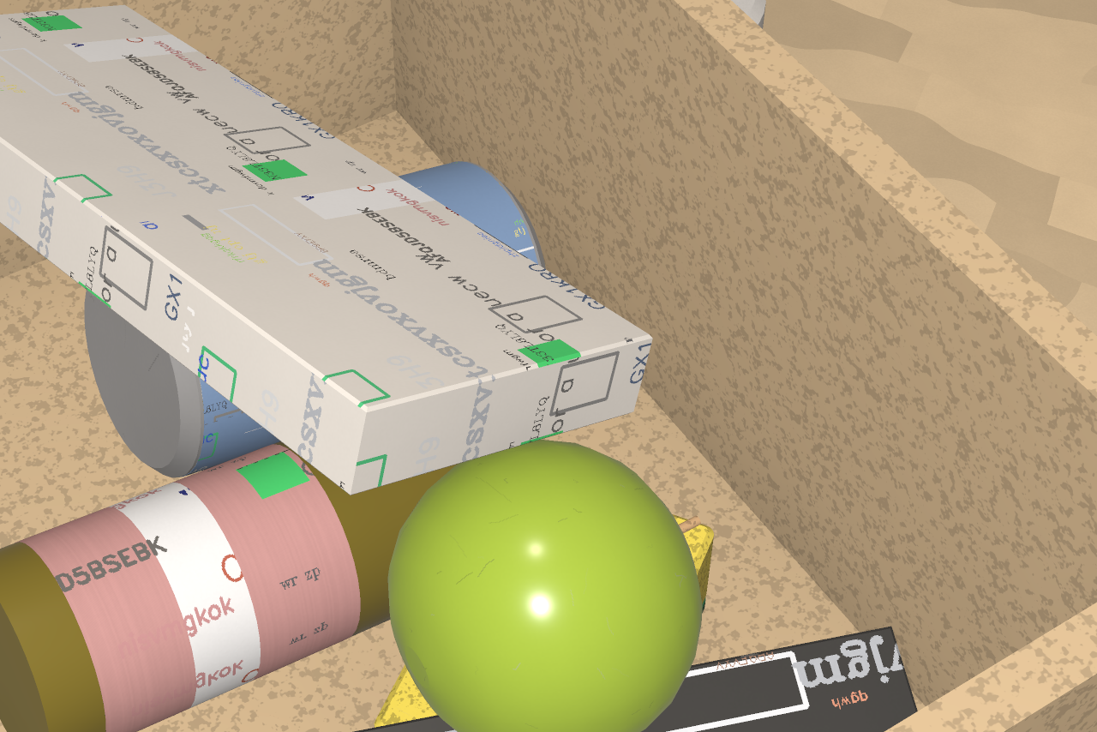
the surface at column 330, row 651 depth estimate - 64.0 cm
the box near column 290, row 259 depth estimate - 51.4 cm
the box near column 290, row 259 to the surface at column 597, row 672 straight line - 12.7 cm
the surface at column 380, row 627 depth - 64.5 cm
